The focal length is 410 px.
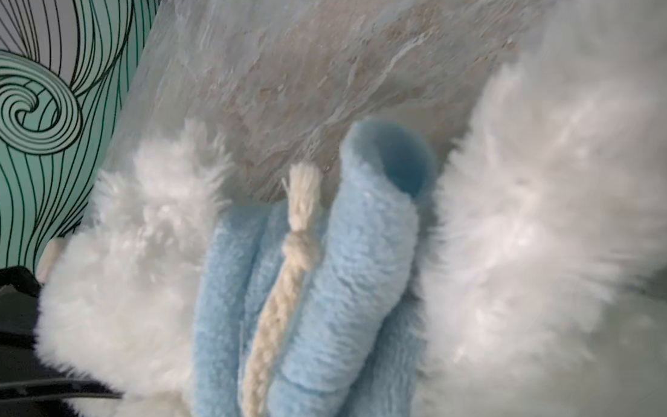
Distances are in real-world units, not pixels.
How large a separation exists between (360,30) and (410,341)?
0.28 meters

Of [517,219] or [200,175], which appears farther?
[200,175]

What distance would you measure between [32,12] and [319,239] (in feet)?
2.40

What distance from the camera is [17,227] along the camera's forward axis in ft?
2.05

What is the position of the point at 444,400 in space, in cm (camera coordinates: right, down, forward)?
(2.3, 3.7, 7.8)

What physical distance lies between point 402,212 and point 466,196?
1.2cm

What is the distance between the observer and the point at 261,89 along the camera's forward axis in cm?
39.3

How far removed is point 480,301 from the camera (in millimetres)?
71

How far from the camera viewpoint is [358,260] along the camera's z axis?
76 mm

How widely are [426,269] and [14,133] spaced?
71.4 cm

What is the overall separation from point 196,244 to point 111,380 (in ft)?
0.16

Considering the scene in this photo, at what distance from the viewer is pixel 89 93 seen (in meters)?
0.69

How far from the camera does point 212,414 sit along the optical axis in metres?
0.09

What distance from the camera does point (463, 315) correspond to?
0.07 metres

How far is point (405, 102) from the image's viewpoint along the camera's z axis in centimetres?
26.1

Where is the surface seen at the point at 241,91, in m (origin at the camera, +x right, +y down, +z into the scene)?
(-0.083, -0.101, 0.420)

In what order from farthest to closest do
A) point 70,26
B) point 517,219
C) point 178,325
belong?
point 70,26 → point 178,325 → point 517,219

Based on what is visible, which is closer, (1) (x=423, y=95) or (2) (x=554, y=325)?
(2) (x=554, y=325)

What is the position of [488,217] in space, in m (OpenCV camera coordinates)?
(0.027, 0.002, 0.069)

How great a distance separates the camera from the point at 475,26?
24.3 cm

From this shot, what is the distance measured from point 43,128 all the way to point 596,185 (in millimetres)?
742

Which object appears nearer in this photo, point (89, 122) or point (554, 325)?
point (554, 325)

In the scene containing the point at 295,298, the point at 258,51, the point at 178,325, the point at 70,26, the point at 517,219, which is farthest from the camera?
the point at 70,26
